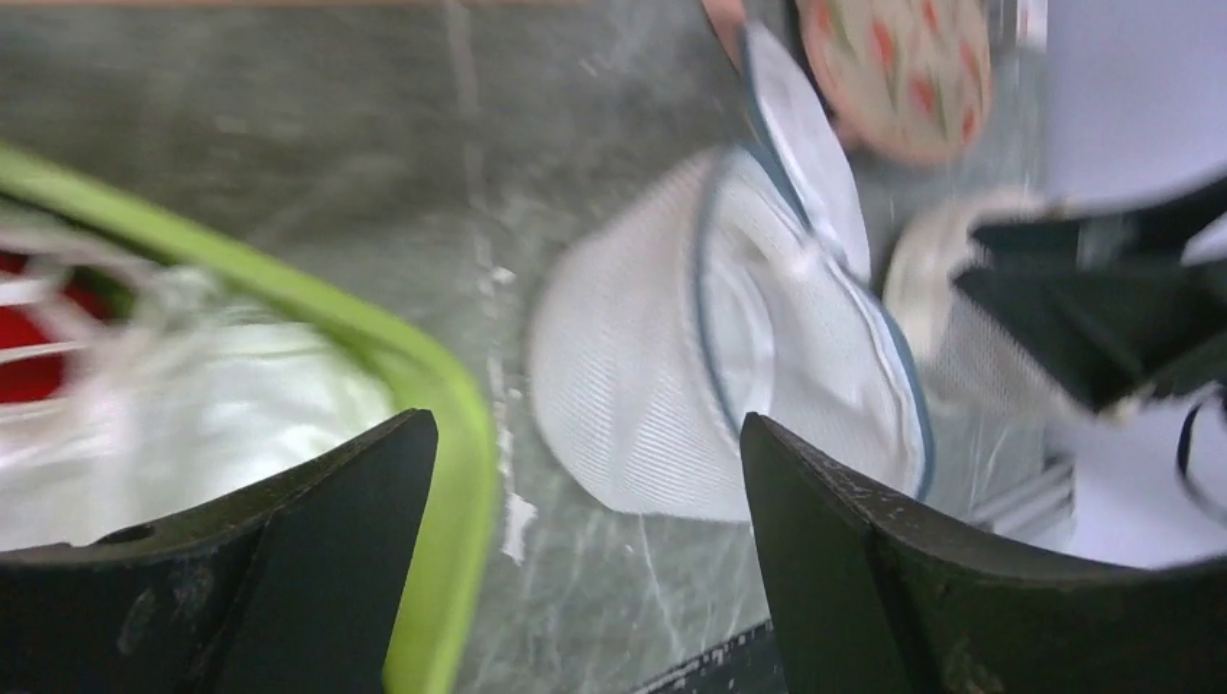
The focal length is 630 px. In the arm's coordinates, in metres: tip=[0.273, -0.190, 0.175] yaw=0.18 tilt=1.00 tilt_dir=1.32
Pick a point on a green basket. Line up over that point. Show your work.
Green basket: at (431, 383)
Spot straight below the gripper: (460, 394)
Error right in the picture ~ -0.008 m
Error up in the picture ~ 0.004 m
Picture right, in the arm's axes = (cos(yaw), sin(yaw)) = (cos(0.18), sin(0.18)) = (0.984, 0.179)
Picture up, in the arm's axes = (-sin(yaw), cos(yaw)) = (-0.179, 0.984)
Move = error right * picture right + error up * picture up = -0.008 * (0.984, 0.179) + 0.004 * (-0.179, 0.984) = (-0.009, 0.003) m
New position = tip + move = (0.273, -0.190) + (-0.009, 0.003) = (0.264, -0.187) m
Length of the move = sqrt((-0.009)**2 + 0.003**2) = 0.009 m
Lined up already (within 0.02 m)? 0.009 < 0.02, so yes
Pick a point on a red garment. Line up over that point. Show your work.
Red garment: at (32, 376)
Spot straight below the gripper: (460, 394)
Error right in the picture ~ -0.116 m
Error up in the picture ~ 0.009 m
Picture right, in the arm's axes = (cos(yaw), sin(yaw)) = (cos(0.18), sin(0.18)) = (0.984, 0.179)
Picture up, in the arm's axes = (-sin(yaw), cos(yaw)) = (-0.179, 0.984)
Move = error right * picture right + error up * picture up = -0.116 * (0.984, 0.179) + 0.009 * (-0.179, 0.984) = (-0.116, -0.012) m
New position = tip + move = (0.273, -0.190) + (-0.116, -0.012) = (0.157, -0.202) m
Length of the move = sqrt((-0.116)**2 + (-0.012)**2) = 0.117 m
Lined up already (within 0.02 m)? 0.117 >= 0.02, so no
